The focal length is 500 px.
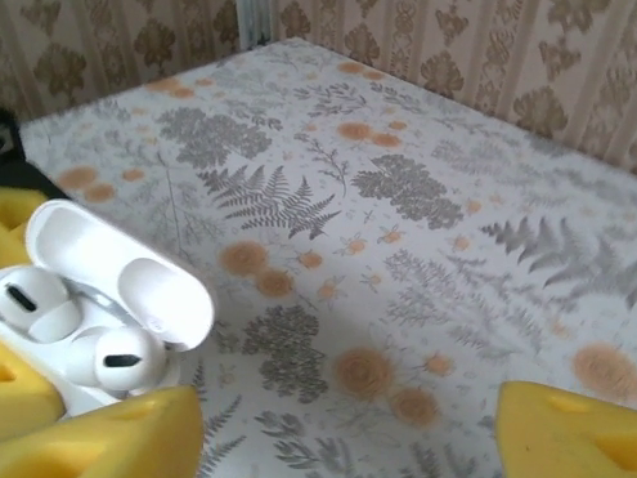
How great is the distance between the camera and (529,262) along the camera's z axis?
1.415 ft

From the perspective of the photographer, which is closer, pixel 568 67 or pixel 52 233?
pixel 52 233

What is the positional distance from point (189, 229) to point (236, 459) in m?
0.22

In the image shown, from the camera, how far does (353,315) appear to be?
38.9 cm

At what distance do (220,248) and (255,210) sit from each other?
5.8 cm

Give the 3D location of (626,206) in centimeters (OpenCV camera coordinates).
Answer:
(31.1, -3.2, 48.9)

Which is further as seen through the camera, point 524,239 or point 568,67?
point 568,67

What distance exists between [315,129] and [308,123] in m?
0.02

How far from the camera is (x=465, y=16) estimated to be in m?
0.59

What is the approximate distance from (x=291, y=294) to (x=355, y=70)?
17.33 inches

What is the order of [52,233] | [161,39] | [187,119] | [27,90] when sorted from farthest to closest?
[161,39]
[27,90]
[187,119]
[52,233]

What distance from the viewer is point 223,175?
0.52 metres

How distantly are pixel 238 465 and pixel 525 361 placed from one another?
20.8 centimetres

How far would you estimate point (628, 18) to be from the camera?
470 millimetres

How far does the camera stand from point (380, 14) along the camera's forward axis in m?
0.68

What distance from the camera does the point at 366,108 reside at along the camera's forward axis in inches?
25.07

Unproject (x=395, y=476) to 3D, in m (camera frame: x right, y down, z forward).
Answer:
(0.046, 0.139, 0.299)

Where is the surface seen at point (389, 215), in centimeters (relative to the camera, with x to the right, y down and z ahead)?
(6.8, -2.2, 47.8)

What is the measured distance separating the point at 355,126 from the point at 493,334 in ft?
1.05

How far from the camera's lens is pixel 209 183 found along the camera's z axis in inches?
20.25

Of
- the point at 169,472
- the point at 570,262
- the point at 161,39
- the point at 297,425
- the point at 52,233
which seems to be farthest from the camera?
the point at 161,39

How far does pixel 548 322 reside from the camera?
38.2cm

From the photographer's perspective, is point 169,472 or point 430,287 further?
point 430,287
